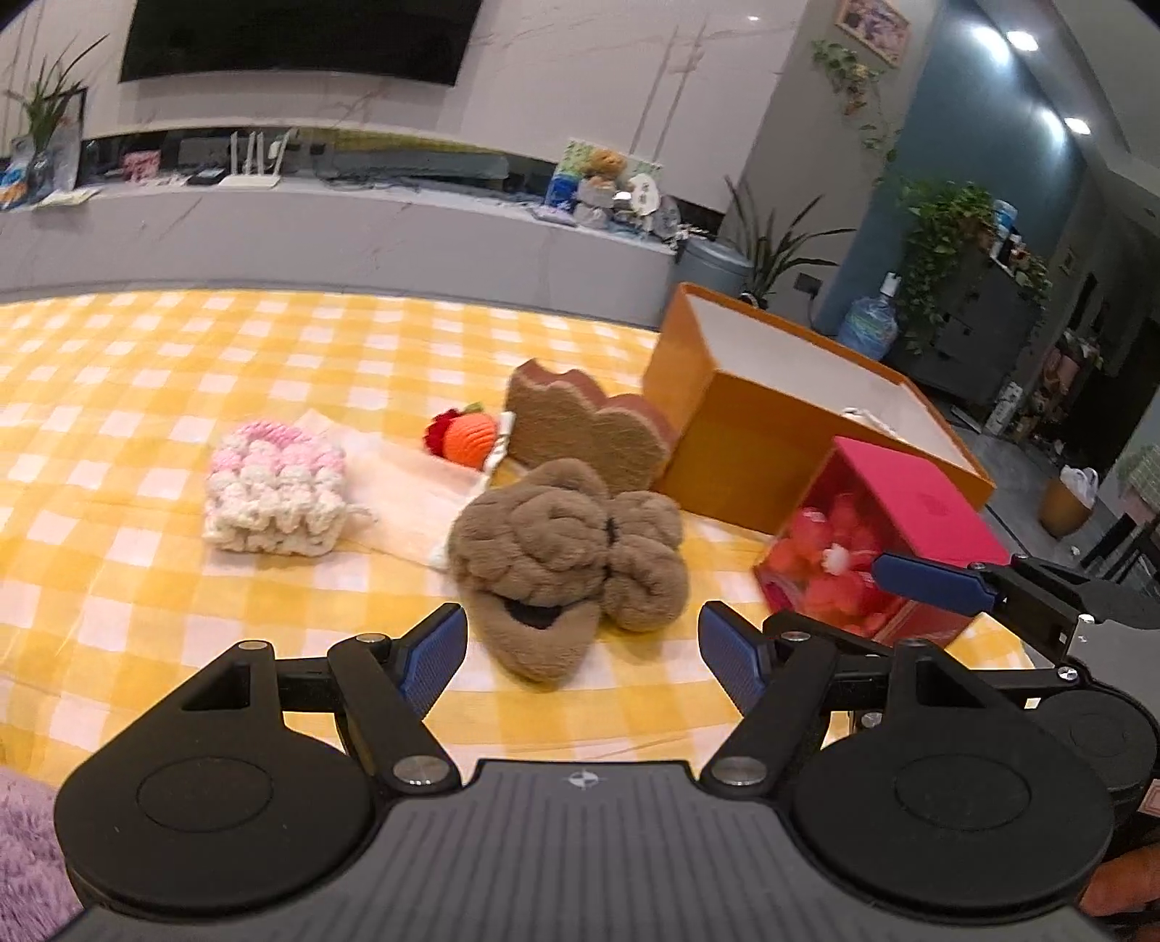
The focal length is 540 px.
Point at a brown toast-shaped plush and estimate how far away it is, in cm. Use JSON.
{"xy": [565, 417], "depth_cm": 35.3}
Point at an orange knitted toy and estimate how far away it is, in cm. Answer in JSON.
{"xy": [469, 440], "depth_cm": 34.8}
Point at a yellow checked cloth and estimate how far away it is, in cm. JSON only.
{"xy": [127, 577], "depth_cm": 21.0}
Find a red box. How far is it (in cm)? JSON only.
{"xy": [900, 488], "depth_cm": 28.9}
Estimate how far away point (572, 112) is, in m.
1.59
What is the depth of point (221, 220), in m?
1.24
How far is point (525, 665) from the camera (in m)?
0.25
